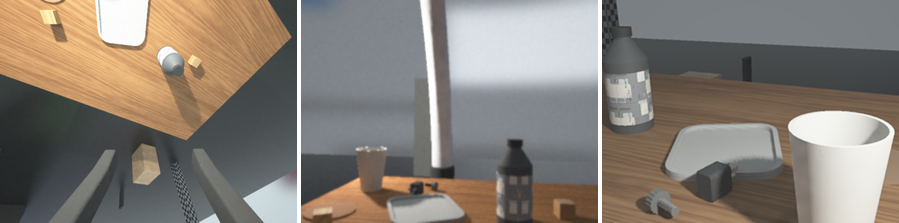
[request] Distance between the tray at (121, 11) and the cube at (194, 61) please
I need it in inches. Tell me briefly.
[reply] Close to 11.3 inches.
[request] Distance between the block at (50, 17) and the bottle at (170, 61) please
I need it in inches. Tell me briefly.
[reply] Close to 13.5 inches.
[request] Distance between the point at (167, 174) and the point at (54, 88) please
I need it in inches. Tell me briefly.
[reply] Close to 85.1 inches.
[request] Distance between the point at (133, 39) and the point at (36, 97) please
I need it in inches. Tell me briefly.
[reply] Close to 44.9 inches.
[request] Distance between the point at (70, 172) and the point at (112, 144) please
I need it in inches. Tell me briefly.
[reply] Close to 30.1 inches.
[request] How far is the point at (56, 90) beyond the bottle at (170, 61) as seen from the camera in inches? Tell me briefly.
[reply] It's 5.6 inches farther away.
[request] What is the depth value of the point at (167, 174) in inches? Tell me briefly.
[reply] Its depth is about 88.2 inches.
